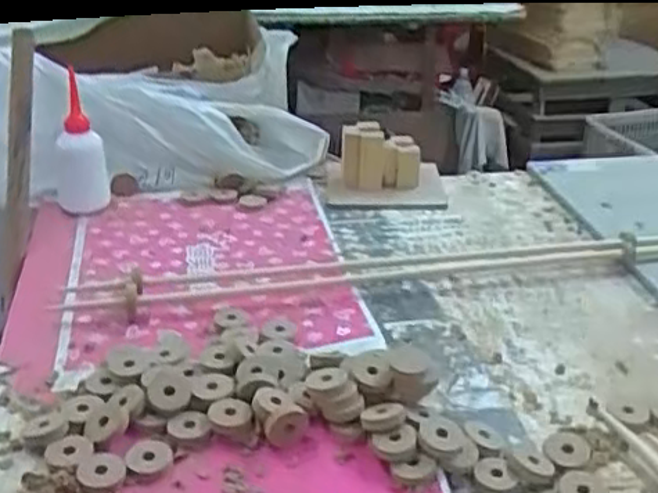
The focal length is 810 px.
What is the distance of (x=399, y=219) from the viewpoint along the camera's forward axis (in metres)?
1.028

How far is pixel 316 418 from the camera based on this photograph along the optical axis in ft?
2.156

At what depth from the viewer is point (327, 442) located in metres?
0.648

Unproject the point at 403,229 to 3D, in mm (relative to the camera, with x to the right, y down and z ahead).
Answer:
(93, -22, 1004)

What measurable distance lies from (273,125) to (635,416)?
0.691 meters

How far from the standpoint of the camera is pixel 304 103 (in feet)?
9.387

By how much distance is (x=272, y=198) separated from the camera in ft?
3.489

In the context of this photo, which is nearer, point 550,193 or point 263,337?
point 263,337

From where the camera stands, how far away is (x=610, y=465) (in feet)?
2.075

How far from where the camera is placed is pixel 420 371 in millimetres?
665

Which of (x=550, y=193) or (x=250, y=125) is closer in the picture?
(x=550, y=193)

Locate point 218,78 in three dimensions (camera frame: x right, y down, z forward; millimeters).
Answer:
(-181, -275, 1323)

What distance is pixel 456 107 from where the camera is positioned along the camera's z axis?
282.4cm

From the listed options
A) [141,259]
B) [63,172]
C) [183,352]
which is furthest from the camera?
[63,172]

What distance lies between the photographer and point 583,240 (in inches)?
37.15

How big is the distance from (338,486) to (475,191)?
0.582 meters

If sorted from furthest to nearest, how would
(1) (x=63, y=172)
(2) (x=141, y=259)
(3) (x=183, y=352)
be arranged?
(1) (x=63, y=172)
(2) (x=141, y=259)
(3) (x=183, y=352)

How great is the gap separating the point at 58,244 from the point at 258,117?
39.5cm

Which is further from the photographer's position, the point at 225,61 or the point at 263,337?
the point at 225,61

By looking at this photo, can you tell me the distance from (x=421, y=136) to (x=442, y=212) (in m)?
0.255

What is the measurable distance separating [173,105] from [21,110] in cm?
24.2

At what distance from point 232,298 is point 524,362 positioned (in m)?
0.301

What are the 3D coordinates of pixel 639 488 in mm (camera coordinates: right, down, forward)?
(236, 184, 611)
